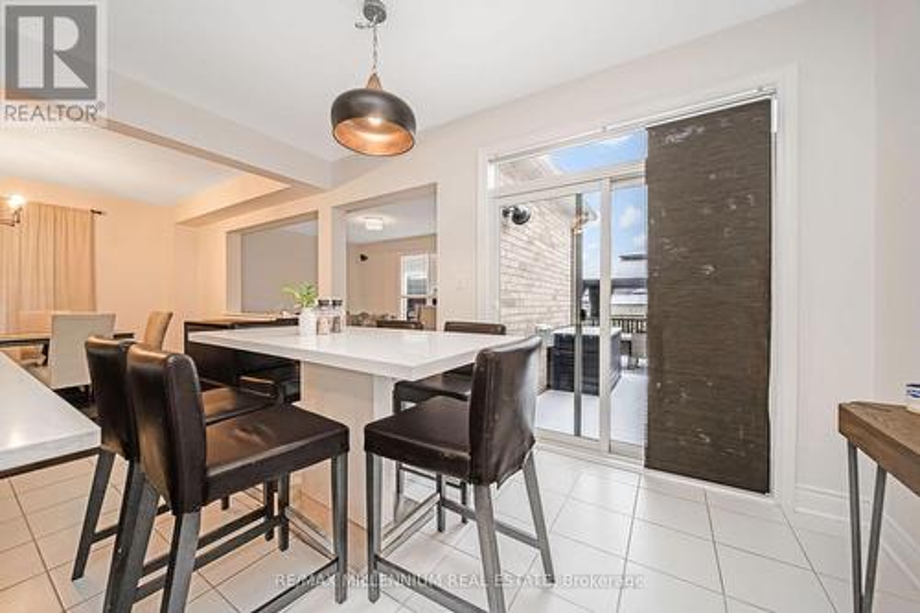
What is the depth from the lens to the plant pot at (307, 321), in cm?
187.7
